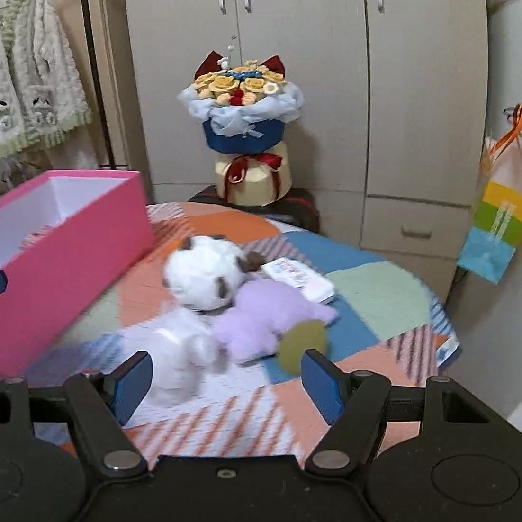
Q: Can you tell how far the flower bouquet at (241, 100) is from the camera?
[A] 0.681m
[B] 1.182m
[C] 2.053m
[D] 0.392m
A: A
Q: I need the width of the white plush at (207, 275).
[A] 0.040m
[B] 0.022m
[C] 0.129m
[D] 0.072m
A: D
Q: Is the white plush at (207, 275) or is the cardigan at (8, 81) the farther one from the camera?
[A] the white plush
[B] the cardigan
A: B
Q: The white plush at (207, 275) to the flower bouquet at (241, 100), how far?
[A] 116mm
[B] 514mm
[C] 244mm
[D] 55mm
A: B
